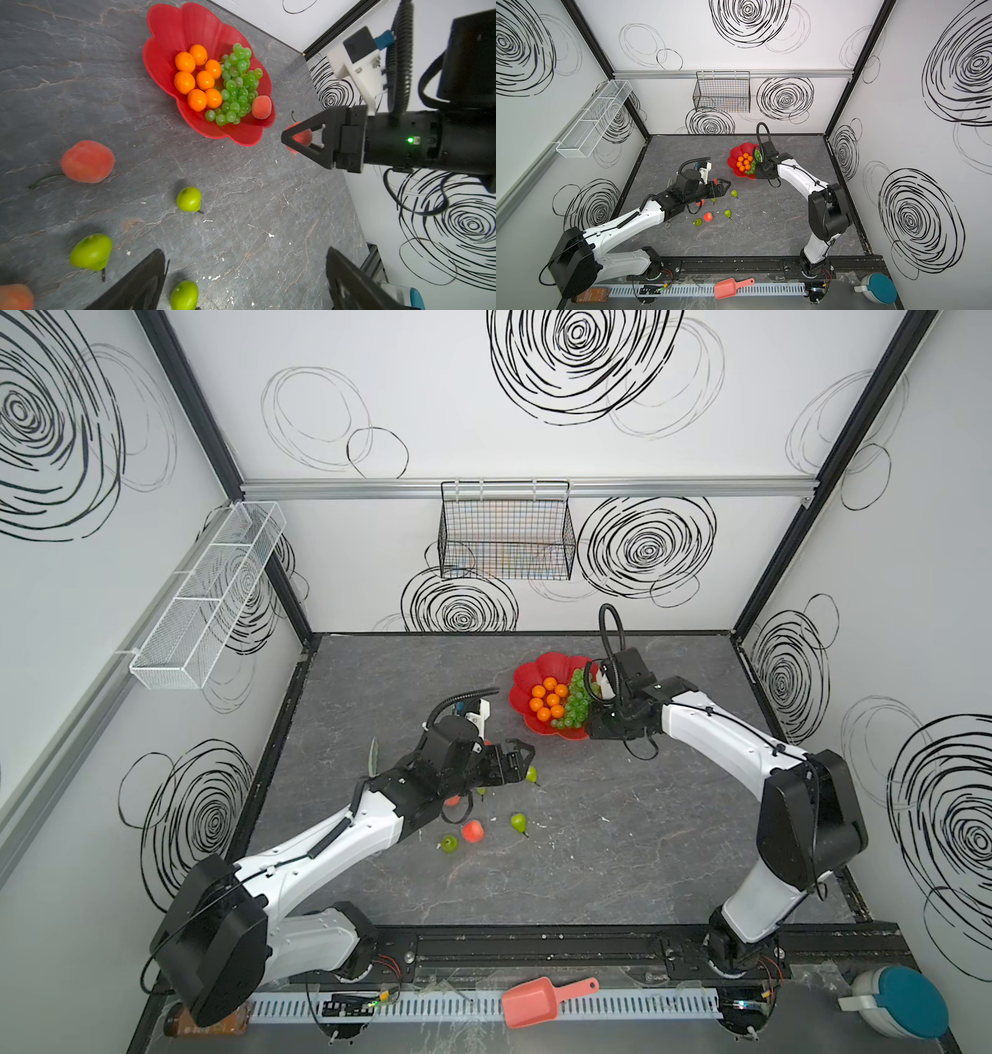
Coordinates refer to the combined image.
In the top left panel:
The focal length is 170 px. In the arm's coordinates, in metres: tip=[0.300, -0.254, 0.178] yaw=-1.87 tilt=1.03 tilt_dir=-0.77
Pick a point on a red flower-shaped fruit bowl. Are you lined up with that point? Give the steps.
Red flower-shaped fruit bowl: at (171, 29)
Spot straight below the gripper: (160, 246)
Offset right in the picture ≈ -0.047 m, after correcting for the viewing angle (in raw pixels, the point is right of the landing spot)
Offset up in the picture ≈ 0.302 m
Picture right, in the arm's axes = (cos(yaw), sin(yaw)) = (cos(-1.87), sin(-1.87)) = (-0.295, -0.956)
Picture up, in the arm's axes = (-sin(yaw), cos(yaw)) = (0.956, -0.295)
Move = offset right × picture right + offset up × picture up = -0.047 × (-0.295, -0.956) + 0.302 × (0.956, -0.295) = (0.303, -0.044) m
Target = tip + move = (0.300, -0.254) + (0.303, -0.044) = (0.603, -0.298) m
Length of the move = √(0.303² + (-0.044)²) = 0.306 m
Lined up (within 0.02 m)? 0.306 ≥ 0.02, so no
